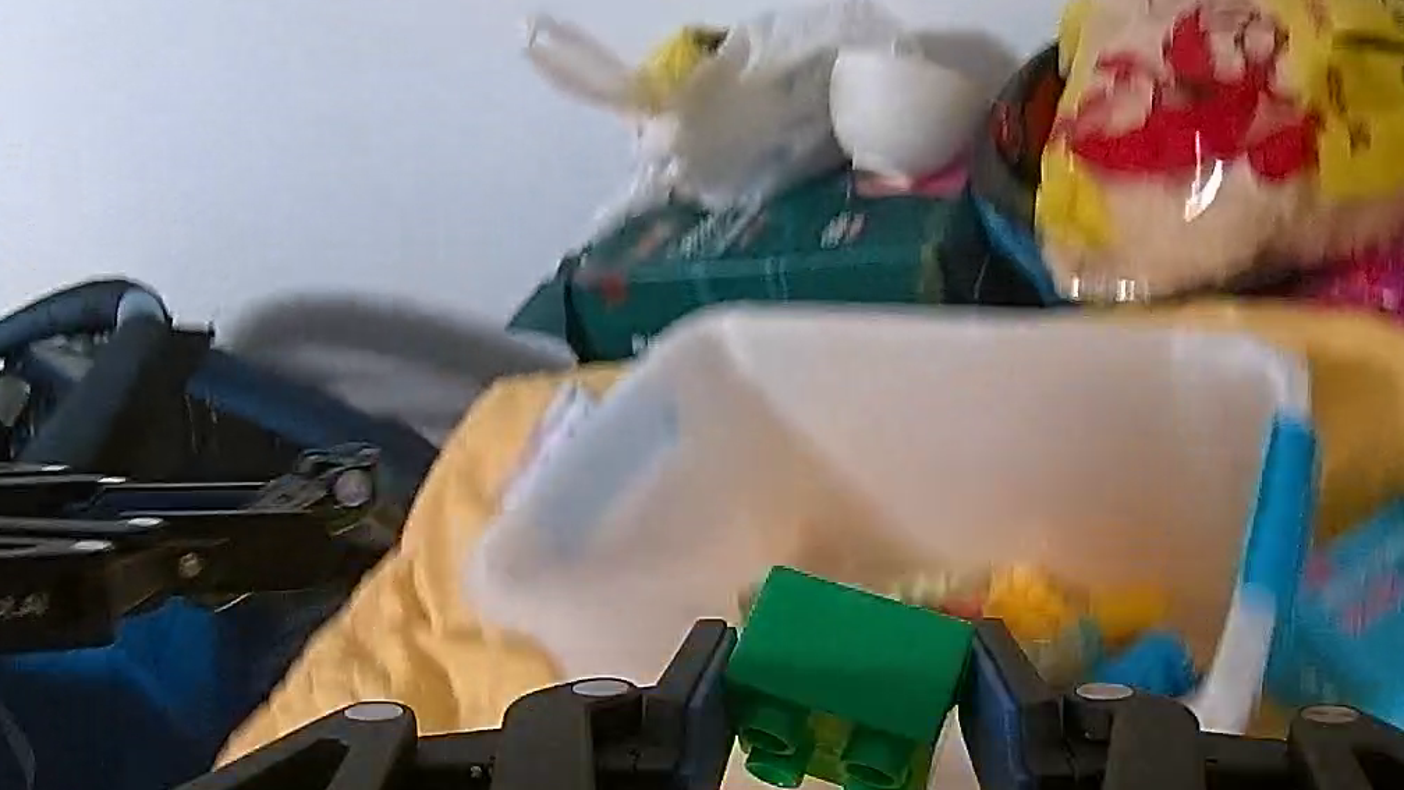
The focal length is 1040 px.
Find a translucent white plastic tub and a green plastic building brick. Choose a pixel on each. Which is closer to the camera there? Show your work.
Translucent white plastic tub: pixel (848, 445), depth ≈ 46.2 cm
Green plastic building brick: pixel (841, 684), depth ≈ 12.0 cm
Comparison: 12.0 < 46.2
Closer: green plastic building brick
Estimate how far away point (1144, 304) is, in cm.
47.6
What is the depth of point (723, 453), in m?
0.47
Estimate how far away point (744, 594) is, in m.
0.48
